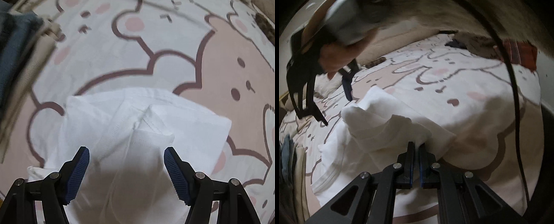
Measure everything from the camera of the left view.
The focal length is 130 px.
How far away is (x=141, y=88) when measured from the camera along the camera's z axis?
19.9 centimetres

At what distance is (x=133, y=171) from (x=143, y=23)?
0.878 feet

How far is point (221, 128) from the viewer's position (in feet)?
0.605

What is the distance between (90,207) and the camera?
159mm

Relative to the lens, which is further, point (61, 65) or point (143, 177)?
point (61, 65)

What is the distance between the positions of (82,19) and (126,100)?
0.752ft

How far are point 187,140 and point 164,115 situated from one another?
5.1cm

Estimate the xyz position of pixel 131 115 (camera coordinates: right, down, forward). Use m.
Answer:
(-0.008, 0.006, 0.191)

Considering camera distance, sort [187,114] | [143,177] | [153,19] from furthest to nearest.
[153,19] → [187,114] → [143,177]

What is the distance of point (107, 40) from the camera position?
0.218 m

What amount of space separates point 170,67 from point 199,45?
0.085 metres

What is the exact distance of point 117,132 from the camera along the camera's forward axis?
0.187 m

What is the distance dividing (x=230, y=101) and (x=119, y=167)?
0.217 metres

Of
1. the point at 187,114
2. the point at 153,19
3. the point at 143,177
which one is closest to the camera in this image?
the point at 143,177

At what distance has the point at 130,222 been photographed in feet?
0.487

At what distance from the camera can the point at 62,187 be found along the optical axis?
62 mm

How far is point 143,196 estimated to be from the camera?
0.518 ft

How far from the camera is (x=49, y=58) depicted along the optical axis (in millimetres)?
212

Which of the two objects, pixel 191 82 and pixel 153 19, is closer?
pixel 191 82

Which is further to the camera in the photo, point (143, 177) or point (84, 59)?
point (84, 59)

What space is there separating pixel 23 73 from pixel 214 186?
0.995 feet

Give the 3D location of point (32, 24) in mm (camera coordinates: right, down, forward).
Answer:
(-171, -151, 130)

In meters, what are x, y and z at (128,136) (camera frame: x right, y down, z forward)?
(-0.013, 0.035, 0.185)
